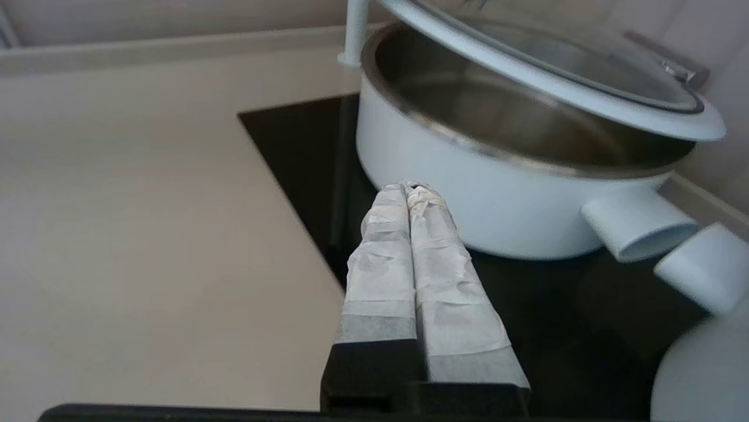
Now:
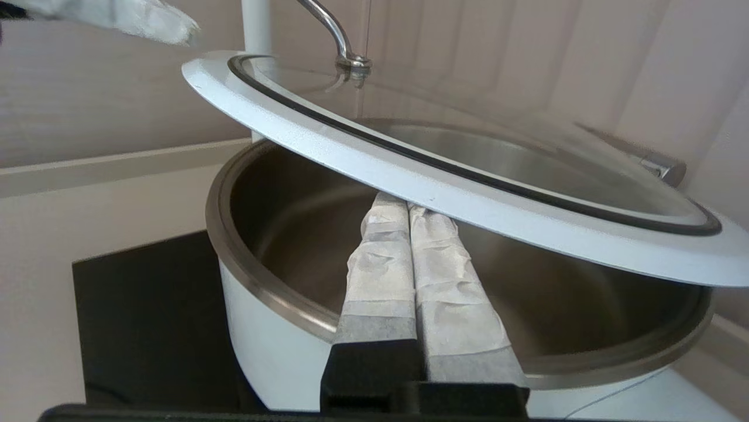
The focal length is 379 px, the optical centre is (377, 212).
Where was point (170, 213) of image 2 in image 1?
[292, 85]
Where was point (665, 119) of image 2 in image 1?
[706, 31]
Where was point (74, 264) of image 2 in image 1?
[239, 114]
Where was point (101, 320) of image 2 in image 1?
[274, 150]
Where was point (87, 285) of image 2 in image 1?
[255, 129]
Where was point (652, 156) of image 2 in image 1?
[685, 62]
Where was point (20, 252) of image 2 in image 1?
[201, 104]
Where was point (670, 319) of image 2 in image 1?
[657, 159]
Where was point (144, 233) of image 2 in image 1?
[278, 98]
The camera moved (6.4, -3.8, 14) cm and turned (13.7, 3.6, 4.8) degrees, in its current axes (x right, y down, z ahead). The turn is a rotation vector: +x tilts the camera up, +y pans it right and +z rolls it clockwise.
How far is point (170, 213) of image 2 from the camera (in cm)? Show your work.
Match in image 1: (292, 85)
Lens distortion: small
Without the rotation = (292, 85) rotated by (-13.7, -3.6, -4.8) degrees = (265, 187)
Shift in x = 265 - 170 = 95 px
Pixels from centre = 265 - 377 = -112 px
Depth = (focal length * move right - pixels from centre * move ahead) / shift = (379 * 6.4 - (-112) * 14) / 95 = (2425.6 - (-1568)) / 95 = 3993.6 / 95 = 42.0 cm
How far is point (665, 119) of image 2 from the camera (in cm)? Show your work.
Match in image 1: (706, 31)
Lens distortion: small
Without the rotation = (706, 31) rotated by (-13.7, -3.6, -4.8) degrees = (631, 116)
Shift in x = 631 - 665 = -34 px
Pixels from centre = 631 - 377 = 254 px
Depth = (focal length * move right - pixels from centre * move ahead) / shift = (379 * 6.4 - 254 * 14) / (-34) = (2425.6 - 3556) / (-34) = -1130.4 / (-34) = 33.2 cm
